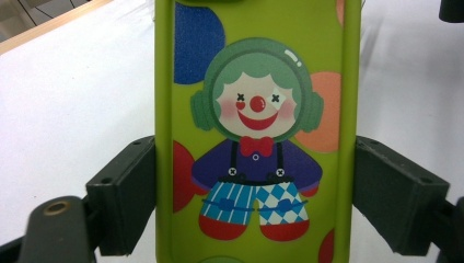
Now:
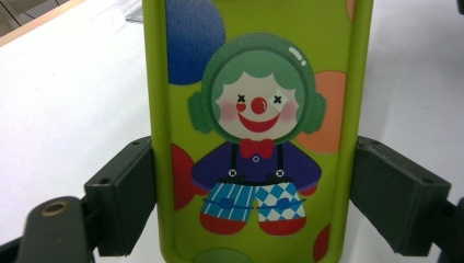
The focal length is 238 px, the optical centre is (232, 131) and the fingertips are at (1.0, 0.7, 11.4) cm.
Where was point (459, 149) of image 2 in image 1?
[458, 151]
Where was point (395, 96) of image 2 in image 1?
[401, 104]
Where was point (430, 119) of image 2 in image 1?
[432, 125]
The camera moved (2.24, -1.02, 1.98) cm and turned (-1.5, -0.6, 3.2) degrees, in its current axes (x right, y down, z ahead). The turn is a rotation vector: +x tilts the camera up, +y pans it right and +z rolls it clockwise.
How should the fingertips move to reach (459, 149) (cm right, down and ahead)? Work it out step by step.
Same point in image 1: (458, 151)
Lens distortion: small
Without the rotation = (458, 151) rotated by (1.5, 0.6, -3.2) degrees = (463, 132)
Parallax in y = 132 - 149 = -17 px
Pixels from centre = 132 - 131 = 1 px
Depth = (focal length * move down - pixels from centre * move ahead) / parallax = (238 * (-1.02) - 1 * 1.98) / (-17) = (-242.76 - 1.98) / (-17) = -244.74 / (-17) = 14.4 cm
Right of the camera = (x - centre x) * depth / focal length = (459 - 232) * 14.4 / 238 = 13.7 cm
Down from the camera = (y - centre y) * depth / focal length = (149 - 131) * 14.4 / 238 = 1.1 cm
Offset = (right, down, depth) - fingertips = (13.7, 1.1, 14.4) - (1.0, 0.7, 11.4) = (12.7, 0.4, 3.0) cm
Would closing now pinch that exact spot? no
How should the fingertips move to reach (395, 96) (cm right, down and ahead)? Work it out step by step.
Same point in image 1: (401, 104)
Lens distortion: small
Without the rotation = (401, 104) rotated by (1.5, 0.6, -3.2) degrees = (403, 88)
Parallax in x = 403 - 395 = 8 px, too small to triangulate
Depth ≈ 18.2 cm
Right of the camera = (x - centre x) * depth / focal length = (395 - 232) * 18.2 / 238 = 12.5 cm
Down from the camera = (y - centre y) * depth / focal length = (96 - 131) * 18.2 / 238 = -2.7 cm
Offset = (right, down, depth) - fingertips = (12.5, -2.7, 18.2) - (1.0, 0.7, 11.4) = (11.5, -3.4, 6.8) cm
Would closing now pinch that exact spot? no
